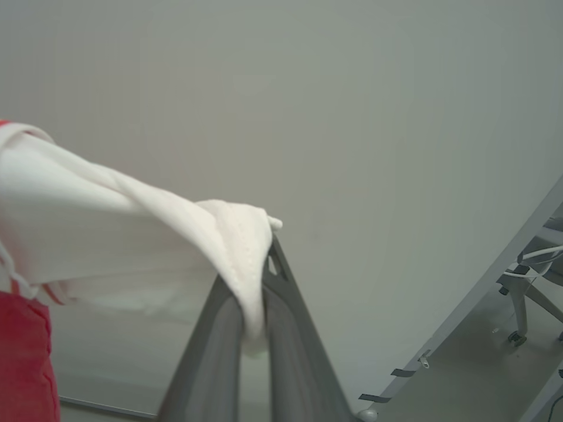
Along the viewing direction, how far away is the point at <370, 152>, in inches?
13.6 in
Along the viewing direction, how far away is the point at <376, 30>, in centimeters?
29.8 cm
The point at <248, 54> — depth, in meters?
0.289 m
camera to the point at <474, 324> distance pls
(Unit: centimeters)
148.3 cm
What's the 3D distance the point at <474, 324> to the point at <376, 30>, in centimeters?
162.2 cm
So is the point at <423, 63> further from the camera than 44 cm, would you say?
No
